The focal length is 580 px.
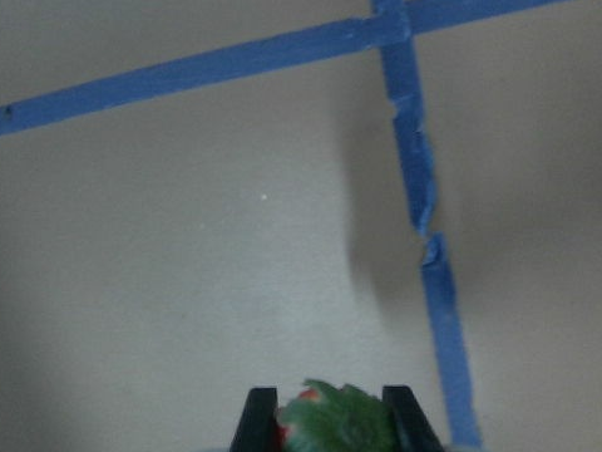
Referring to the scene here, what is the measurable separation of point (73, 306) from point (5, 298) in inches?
1.21

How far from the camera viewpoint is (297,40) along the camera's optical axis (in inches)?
6.84

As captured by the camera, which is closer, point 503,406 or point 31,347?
point 503,406

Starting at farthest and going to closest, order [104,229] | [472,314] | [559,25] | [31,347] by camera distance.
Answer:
1. [31,347]
2. [104,229]
3. [472,314]
4. [559,25]

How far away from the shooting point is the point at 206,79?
0.18m

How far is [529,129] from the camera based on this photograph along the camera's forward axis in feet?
0.55

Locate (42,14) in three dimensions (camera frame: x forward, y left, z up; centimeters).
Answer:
(19.0, 8.7, 7.1)

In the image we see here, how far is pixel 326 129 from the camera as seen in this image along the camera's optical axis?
0.589 feet

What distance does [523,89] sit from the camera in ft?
0.54

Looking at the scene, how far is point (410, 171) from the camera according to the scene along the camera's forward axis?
177 millimetres

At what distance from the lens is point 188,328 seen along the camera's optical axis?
0.694ft

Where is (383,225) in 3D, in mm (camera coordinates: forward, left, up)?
(184, -26, 0)

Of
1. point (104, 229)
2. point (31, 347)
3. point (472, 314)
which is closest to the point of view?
point (472, 314)

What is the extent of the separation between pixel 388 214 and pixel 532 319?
2.15 inches

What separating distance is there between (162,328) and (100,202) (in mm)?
51

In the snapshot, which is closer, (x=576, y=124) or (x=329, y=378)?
(x=576, y=124)

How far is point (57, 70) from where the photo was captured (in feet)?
0.64

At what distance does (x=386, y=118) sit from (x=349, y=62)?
2.0cm

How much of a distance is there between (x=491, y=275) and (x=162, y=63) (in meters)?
0.12

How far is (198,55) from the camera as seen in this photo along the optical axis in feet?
0.60

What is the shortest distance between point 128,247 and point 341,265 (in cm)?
7.7

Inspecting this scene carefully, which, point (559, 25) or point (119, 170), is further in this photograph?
point (119, 170)

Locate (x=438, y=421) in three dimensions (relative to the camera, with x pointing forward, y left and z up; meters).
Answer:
(0.199, -0.046, -0.066)
